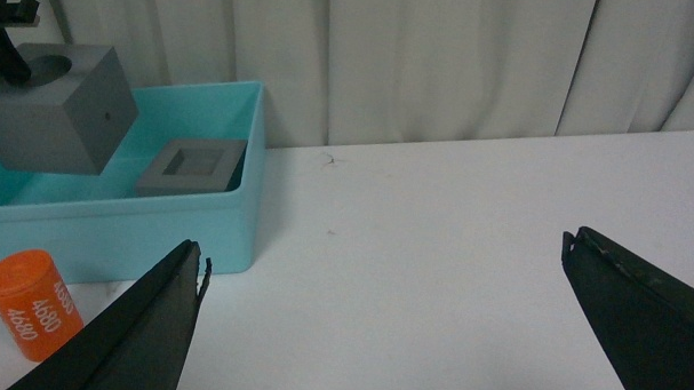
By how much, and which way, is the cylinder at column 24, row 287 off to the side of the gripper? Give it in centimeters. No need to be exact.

23 cm left

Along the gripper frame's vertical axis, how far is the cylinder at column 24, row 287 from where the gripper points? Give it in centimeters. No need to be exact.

18 cm down

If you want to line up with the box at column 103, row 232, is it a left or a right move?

left

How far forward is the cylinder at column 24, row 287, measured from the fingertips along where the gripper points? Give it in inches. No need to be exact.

roughly 6 in

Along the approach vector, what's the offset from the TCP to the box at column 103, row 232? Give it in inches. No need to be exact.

roughly 9 in

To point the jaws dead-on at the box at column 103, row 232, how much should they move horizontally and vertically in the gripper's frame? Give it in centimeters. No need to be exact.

20 cm left, 19 cm down

